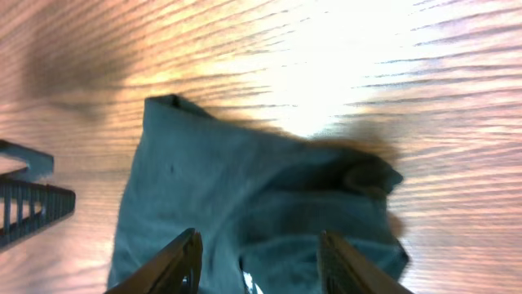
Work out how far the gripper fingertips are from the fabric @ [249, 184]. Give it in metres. 0.070 m
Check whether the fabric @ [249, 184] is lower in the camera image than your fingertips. no
